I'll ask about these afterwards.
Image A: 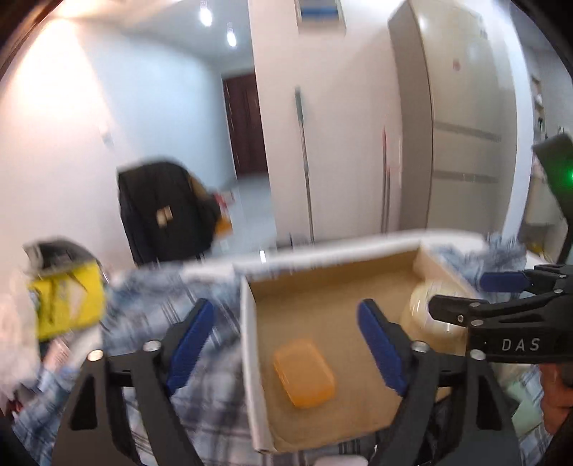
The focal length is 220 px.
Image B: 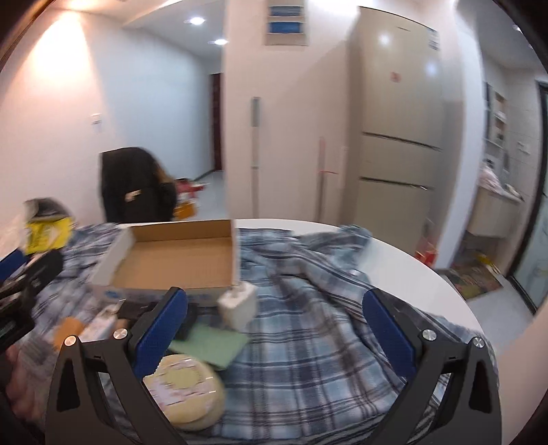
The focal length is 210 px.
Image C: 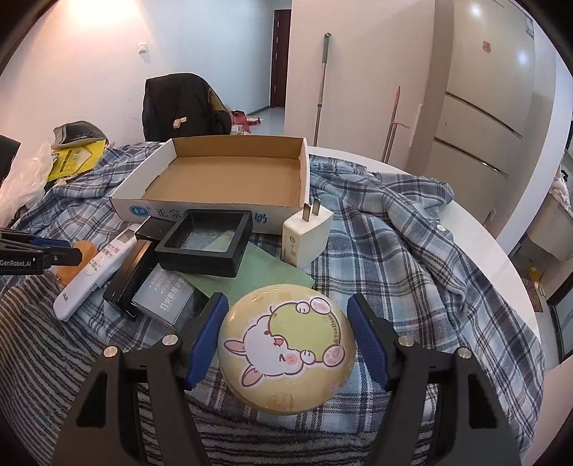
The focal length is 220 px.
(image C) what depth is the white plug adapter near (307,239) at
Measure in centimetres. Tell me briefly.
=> Roughly 18 cm from the viewpoint.
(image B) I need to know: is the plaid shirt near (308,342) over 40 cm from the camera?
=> No.
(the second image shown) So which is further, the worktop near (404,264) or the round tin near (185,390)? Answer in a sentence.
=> My answer is the worktop.
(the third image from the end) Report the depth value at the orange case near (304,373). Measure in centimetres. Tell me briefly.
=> Approximately 16 cm.
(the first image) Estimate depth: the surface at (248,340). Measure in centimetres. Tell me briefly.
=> Roughly 17 cm.
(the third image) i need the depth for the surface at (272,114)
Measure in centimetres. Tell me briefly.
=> Around 345 cm.
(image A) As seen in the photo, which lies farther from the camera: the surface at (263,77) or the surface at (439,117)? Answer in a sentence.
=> The surface at (263,77) is further.
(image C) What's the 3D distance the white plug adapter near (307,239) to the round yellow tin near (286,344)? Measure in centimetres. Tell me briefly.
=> ~10 cm
